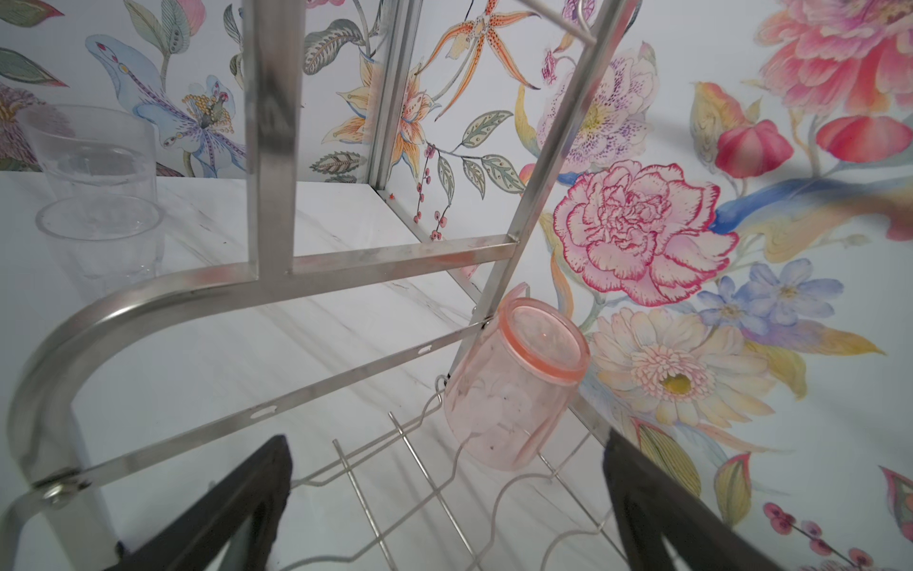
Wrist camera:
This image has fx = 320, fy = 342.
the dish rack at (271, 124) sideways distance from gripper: 0.049 m to the left.
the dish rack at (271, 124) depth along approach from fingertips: 0.040 m.
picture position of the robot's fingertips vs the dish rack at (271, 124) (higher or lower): Lower.
